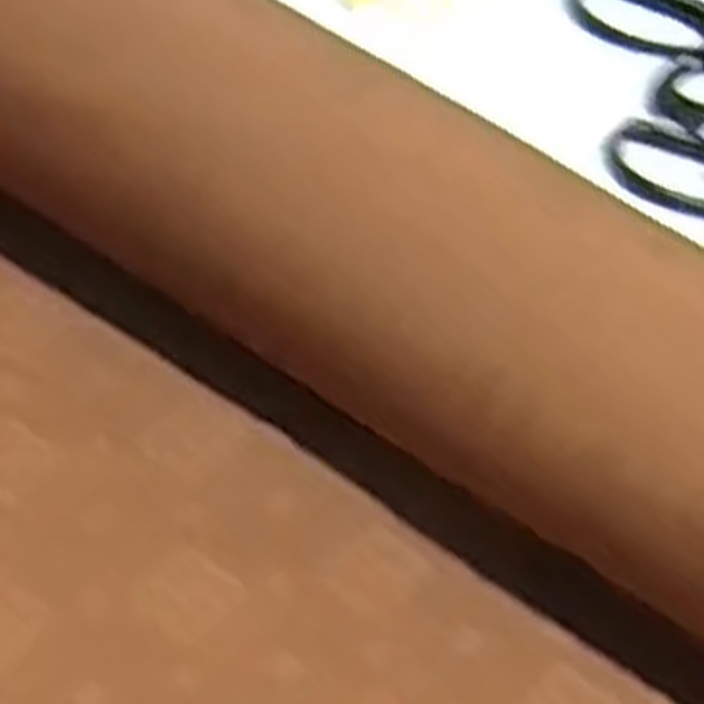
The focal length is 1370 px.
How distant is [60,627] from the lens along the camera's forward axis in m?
0.514

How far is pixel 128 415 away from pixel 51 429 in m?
0.032

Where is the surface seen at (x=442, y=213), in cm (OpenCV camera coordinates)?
(3.3, -5.1, 50.5)

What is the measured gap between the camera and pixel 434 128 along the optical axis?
0.507 m

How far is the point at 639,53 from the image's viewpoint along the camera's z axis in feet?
2.174

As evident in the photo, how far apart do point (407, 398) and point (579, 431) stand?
61 mm

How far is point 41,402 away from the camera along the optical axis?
0.551m

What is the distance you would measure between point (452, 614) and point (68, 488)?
15.9cm

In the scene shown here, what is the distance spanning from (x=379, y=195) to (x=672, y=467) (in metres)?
0.141

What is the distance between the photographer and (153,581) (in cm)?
52.9

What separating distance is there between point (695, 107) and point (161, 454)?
1.002 feet

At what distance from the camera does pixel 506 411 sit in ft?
1.646

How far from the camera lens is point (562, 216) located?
1.647ft

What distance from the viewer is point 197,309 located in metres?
0.524

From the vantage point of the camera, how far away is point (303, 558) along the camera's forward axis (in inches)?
21.57

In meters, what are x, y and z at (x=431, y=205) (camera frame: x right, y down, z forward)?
(0.029, -0.054, 0.506)

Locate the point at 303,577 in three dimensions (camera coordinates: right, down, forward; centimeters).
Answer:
(-1.9, 8.8, 54.5)

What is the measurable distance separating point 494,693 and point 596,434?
0.386ft
